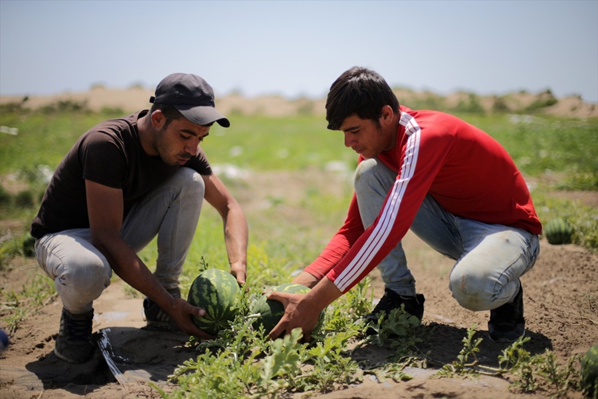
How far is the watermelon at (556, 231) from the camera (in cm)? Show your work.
Edges: (544, 231), (572, 231)
Actual span ≈ 28.3 cm
Apparent span = 572 - 544 = 28 px
Focal length ≈ 480 px
Distance = focal length · actual span / apparent span = 480 · 28.3 / 28 = 485.1 cm
